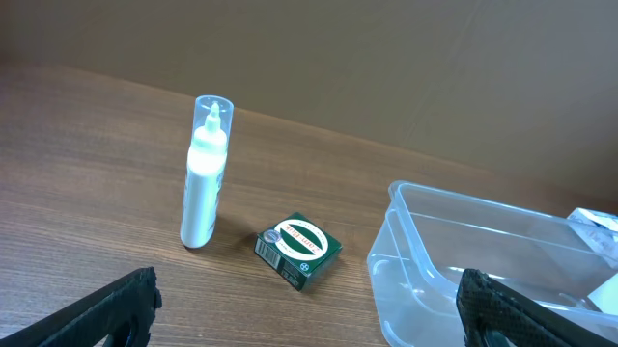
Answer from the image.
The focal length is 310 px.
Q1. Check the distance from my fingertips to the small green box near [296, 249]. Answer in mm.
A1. 206 mm

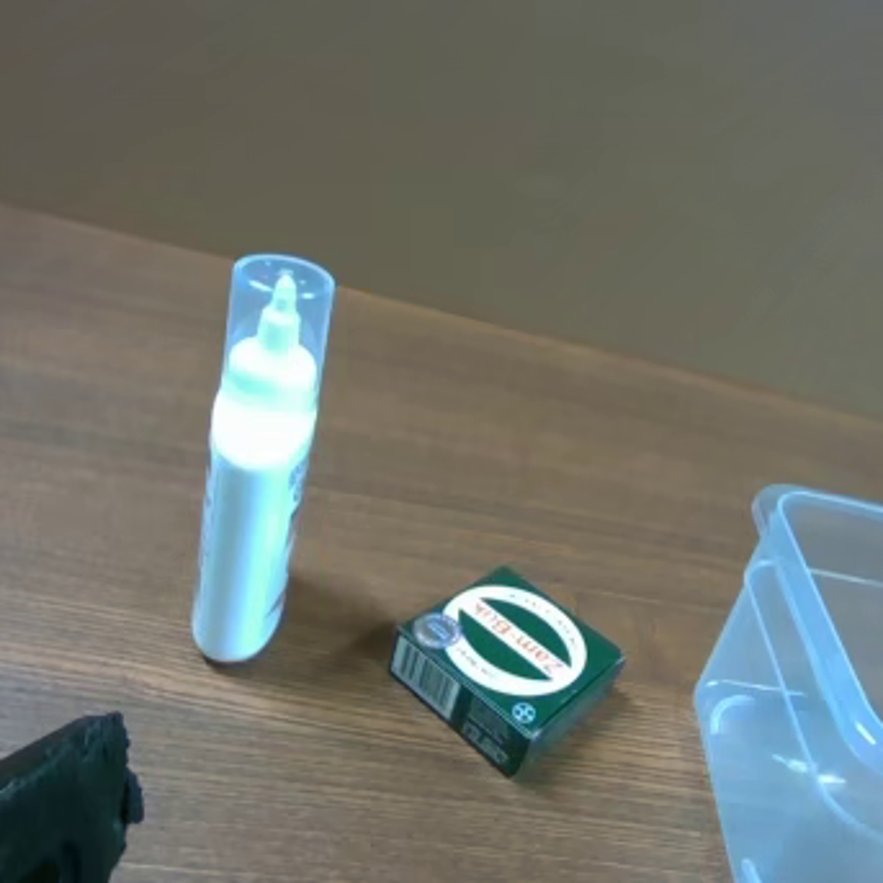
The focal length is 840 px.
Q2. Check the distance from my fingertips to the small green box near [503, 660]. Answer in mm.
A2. 207 mm

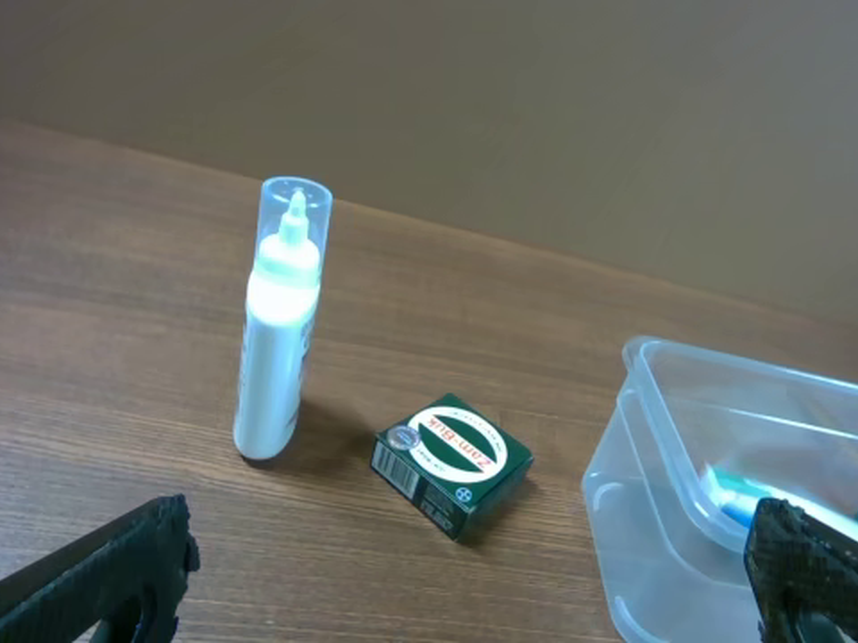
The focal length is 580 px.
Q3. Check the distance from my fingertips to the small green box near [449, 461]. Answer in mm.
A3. 205 mm

